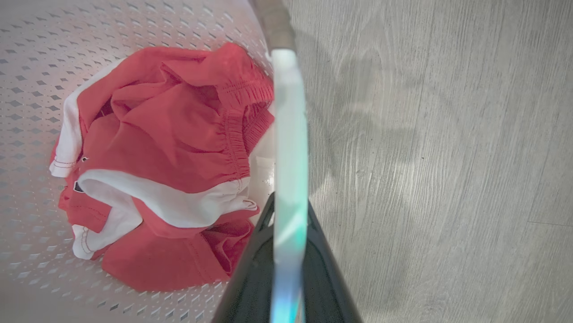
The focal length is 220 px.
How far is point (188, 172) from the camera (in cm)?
16.6
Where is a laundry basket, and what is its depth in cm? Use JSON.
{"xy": [70, 36], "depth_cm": 17.0}
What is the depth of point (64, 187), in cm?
21.1
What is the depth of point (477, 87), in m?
0.283
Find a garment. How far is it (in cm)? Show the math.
Position in the image: (168, 118)
Opposite edges: (138, 288), (176, 48)
Apparent size = √((176 - 138)² + (288 - 48)²) = 243 px
True size ≈ 19.5 cm
Depth = focal length · true size / apparent size = 220 · 19.5 / 243 = 17.7 cm
